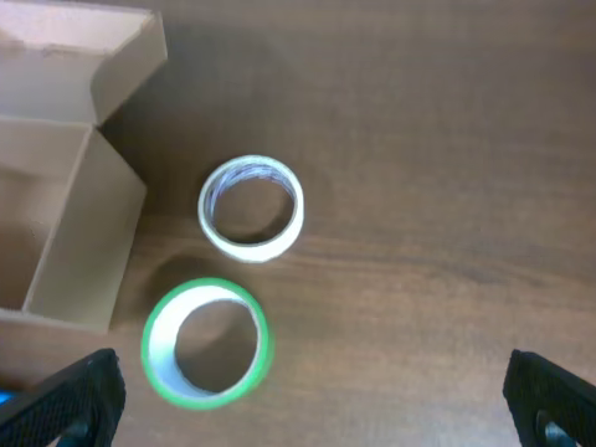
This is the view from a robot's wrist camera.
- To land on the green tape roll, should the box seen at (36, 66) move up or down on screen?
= down
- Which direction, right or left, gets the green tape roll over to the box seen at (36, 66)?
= left
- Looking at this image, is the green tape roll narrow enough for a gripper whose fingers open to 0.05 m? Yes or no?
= No
